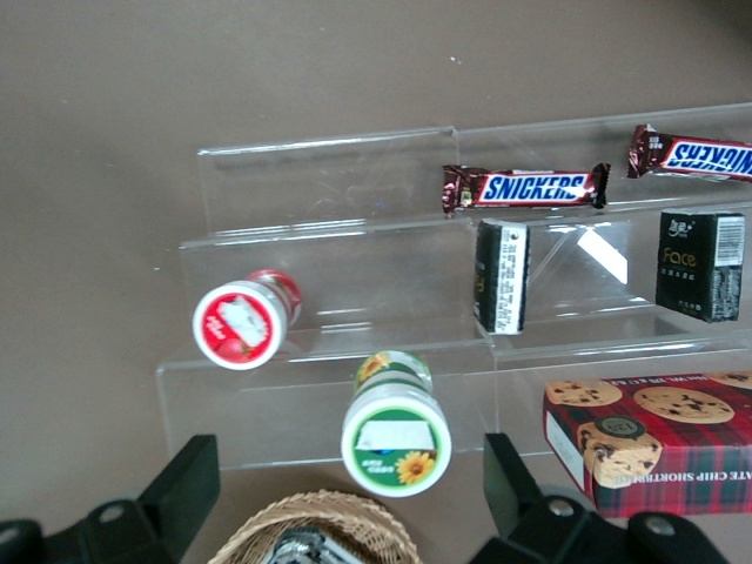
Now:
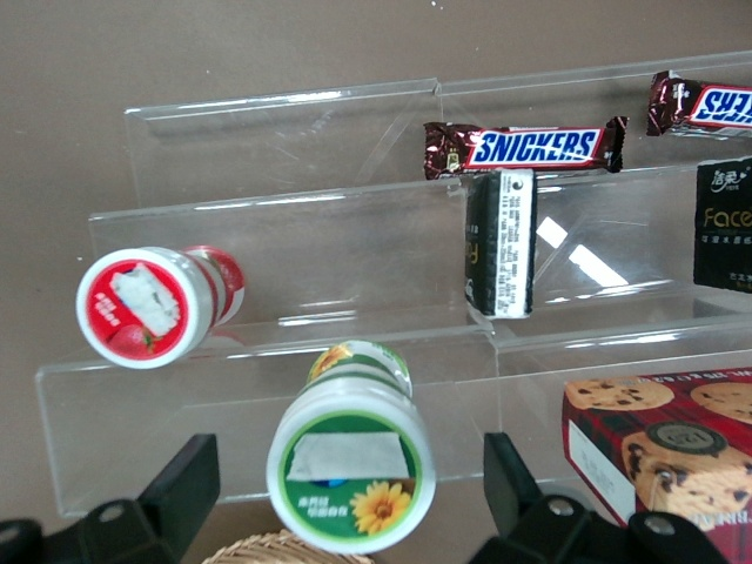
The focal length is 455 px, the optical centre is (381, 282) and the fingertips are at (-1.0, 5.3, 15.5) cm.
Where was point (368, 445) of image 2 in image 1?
[407, 429]
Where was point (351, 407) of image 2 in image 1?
[397, 404]
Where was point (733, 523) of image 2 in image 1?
[643, 482]
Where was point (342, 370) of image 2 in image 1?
[386, 377]
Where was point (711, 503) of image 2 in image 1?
[629, 469]
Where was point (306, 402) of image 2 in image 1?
[366, 400]
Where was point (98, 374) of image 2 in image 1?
[202, 370]
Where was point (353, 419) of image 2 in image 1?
[398, 412]
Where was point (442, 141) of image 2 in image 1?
[457, 181]
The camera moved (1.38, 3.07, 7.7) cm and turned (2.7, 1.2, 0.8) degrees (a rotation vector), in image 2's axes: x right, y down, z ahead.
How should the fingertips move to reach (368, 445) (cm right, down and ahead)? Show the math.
Match in image 1: (407, 429)
Lens distortion: small
Without the rotation = (407, 429) rotated by (-2.7, -1.2, -0.8) degrees = (400, 453)
Shift in x = 400 - 368 = 32 px
Pixels from centre = 400 - 381 = 19 px
Depth = (focal length * move right - pixels from centre * move ahead) / shift = (455 * 1.38 - 19 * 7.7) / 32 = (627.9 - 146.3) / 32 = 481.6 / 32 = 15.1 cm
Right of the camera = (x - centre x) * depth / focal length = (368 - 381) * 15.1 / 455 = -0.4 cm
Down from the camera = (y - centre y) * depth / focal length = (445 - 282) * 15.1 / 455 = 5.4 cm
Offset = (right, down, depth) - fingertips = (-0.4, 5.4, 15.1) - (-1.0, 5.3, 15.5) = (0.6, 0.1, -0.4) cm
Between the fingers? yes
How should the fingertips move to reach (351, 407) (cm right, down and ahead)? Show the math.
Match in image 1: (397, 404)
Lens distortion: small
Without the rotation = (397, 404) rotated by (-2.7, -1.2, -0.8) degrees = (389, 427)
Shift in x = 389 - 351 = 38 px
Pixels from centre = 389 - 381 = 8 px
Depth = (focal length * move right - pixels from centre * move ahead) / shift = (455 * 1.38 - 8 * 7.7) / 38 = (627.9 - 61.6) / 38 = 566.3 / 38 = 14.9 cm
Right of the camera = (x - centre x) * depth / focal length = (351 - 381) * 14.9 / 455 = -1.0 cm
Down from the camera = (y - centre y) * depth / focal length = (407 - 282) * 14.9 / 455 = 4.1 cm
Offset = (right, down, depth) - fingertips = (-1.0, 4.1, 14.9) - (-1.0, 5.3, 15.5) = (0.0, -1.2, -0.6) cm
Between the fingers? maybe
